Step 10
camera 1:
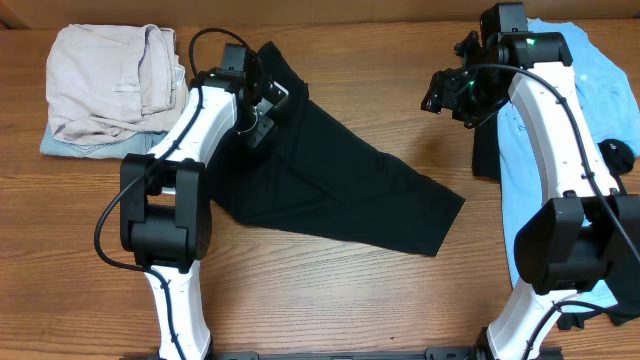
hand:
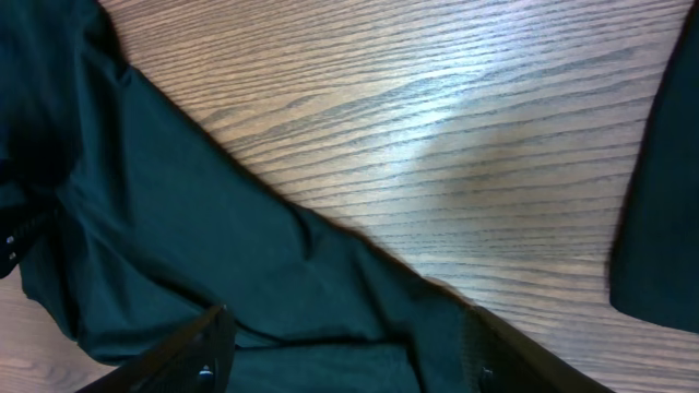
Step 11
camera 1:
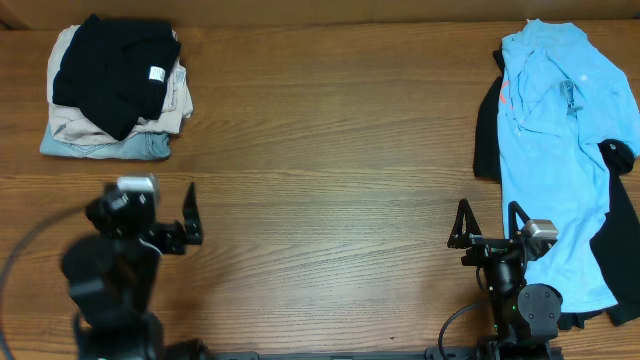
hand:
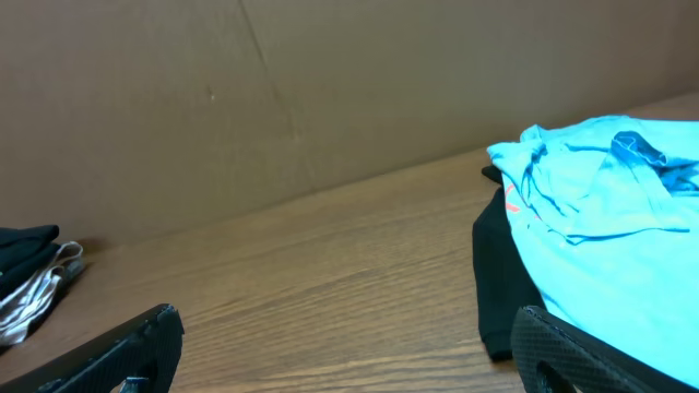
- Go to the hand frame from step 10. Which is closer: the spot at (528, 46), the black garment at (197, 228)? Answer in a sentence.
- Between the black garment at (197, 228) and the spot at (528, 46), the nearer to the camera turns out to be the spot at (528, 46).
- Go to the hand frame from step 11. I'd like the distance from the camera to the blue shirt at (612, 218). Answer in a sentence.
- The scene depth at the blue shirt at (612, 218) is 13.1 inches.
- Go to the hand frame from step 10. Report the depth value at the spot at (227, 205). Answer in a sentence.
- From where the picture was taken, the spot at (227, 205) is about 11.7 inches away.
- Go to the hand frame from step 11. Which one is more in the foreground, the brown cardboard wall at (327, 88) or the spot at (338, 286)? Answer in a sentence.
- Looking at the brown cardboard wall at (327, 88) and the spot at (338, 286), the camera sits closer to the spot at (338, 286).
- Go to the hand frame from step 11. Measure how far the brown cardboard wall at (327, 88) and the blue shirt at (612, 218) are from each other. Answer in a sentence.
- A string stretched from the brown cardboard wall at (327, 88) to the blue shirt at (612, 218) would measure 16.2 inches.
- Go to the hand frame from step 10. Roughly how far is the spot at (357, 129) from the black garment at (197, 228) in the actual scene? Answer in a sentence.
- The real-world distance between the spot at (357, 129) and the black garment at (197, 228) is approximately 6.8 inches.
